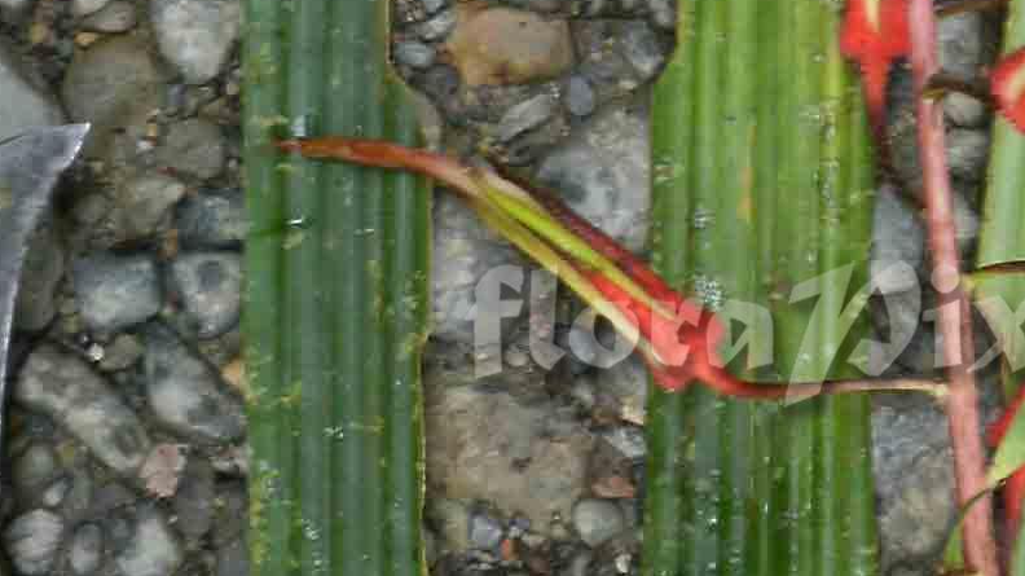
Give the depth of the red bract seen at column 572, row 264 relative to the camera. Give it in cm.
Roughly 54.3 centimeters.

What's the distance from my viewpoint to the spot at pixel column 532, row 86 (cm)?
Roughly 61.3 centimeters.

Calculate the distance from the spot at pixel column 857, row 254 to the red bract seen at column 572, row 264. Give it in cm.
Roughly 7.3 centimeters.

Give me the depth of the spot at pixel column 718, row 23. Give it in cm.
Roughly 59.7 centimeters.

